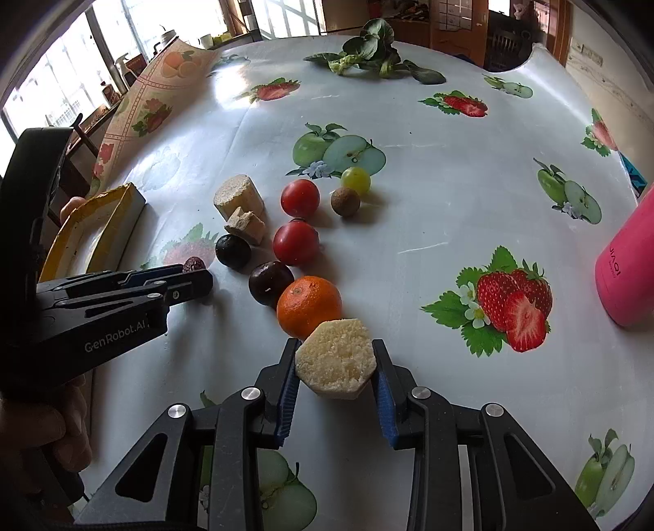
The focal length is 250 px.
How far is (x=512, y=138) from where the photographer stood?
0.200m

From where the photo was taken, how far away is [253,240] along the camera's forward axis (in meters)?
0.173

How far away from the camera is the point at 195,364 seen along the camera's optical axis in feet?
0.473

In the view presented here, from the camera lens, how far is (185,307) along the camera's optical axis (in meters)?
0.168

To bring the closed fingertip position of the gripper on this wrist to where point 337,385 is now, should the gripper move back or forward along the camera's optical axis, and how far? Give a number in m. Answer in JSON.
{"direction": "back", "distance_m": 0.038}

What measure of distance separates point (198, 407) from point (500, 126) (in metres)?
0.400

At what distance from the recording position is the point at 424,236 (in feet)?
0.541

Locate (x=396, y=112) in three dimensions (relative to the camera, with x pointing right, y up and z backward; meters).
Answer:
(0.072, 0.192, -0.233)

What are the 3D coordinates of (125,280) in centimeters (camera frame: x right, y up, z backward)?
(-14.6, 0.0, -13.2)

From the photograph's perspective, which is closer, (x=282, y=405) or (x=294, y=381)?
(x=282, y=405)

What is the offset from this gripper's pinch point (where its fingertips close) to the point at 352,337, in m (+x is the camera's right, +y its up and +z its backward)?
(0.007, 0.013, 0.025)

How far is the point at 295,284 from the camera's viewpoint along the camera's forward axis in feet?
0.430

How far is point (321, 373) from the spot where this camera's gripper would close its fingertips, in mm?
34

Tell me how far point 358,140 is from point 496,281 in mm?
179

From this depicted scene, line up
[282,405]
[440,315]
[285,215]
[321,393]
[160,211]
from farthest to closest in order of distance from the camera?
[160,211], [285,215], [440,315], [321,393], [282,405]

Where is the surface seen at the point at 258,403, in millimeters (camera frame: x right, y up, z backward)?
(-24, -39, -71)

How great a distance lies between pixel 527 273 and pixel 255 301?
7.42 inches

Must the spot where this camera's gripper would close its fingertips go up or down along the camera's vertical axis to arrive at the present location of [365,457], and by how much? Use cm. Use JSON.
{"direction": "down", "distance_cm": 5.3}

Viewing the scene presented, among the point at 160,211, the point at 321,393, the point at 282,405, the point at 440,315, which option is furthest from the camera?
the point at 160,211

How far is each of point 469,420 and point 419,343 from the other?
0.226 feet

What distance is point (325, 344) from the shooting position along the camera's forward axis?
4.06 inches

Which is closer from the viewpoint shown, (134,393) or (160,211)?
(134,393)

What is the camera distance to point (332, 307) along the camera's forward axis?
0.417 ft

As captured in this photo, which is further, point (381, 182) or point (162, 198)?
point (162, 198)

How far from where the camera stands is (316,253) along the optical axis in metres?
0.172

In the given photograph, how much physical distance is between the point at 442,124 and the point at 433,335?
0.753ft

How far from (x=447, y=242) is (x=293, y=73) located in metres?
0.344
